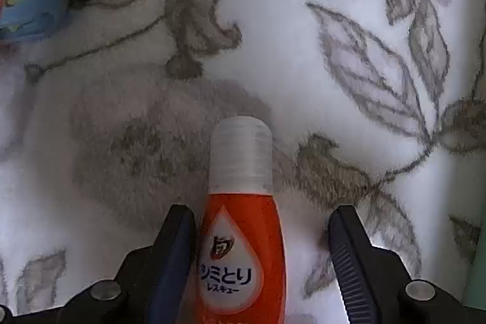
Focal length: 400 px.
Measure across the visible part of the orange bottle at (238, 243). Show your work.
True span ≈ 2.3 cm
Endpoints: (199, 243), (282, 243)
Span in the image = 282 - 199 = 83 px
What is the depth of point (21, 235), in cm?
12.2
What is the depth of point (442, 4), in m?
0.142
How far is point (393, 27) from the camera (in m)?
0.140
